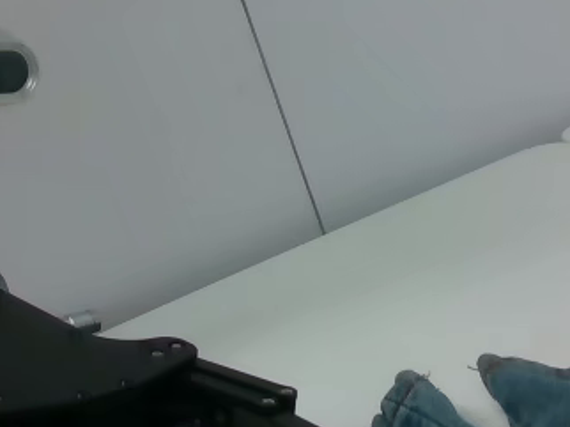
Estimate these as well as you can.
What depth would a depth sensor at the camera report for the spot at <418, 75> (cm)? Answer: 85.9 centimeters
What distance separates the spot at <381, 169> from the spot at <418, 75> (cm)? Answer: 8.0 centimeters
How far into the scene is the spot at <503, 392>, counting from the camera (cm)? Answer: 48.9 centimeters
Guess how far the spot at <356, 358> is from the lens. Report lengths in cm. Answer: 61.2 centimeters
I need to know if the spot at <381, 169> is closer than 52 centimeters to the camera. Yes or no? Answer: No
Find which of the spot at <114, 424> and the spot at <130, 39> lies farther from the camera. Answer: The spot at <130, 39>
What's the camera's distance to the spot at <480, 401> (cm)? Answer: 51.8 centimeters
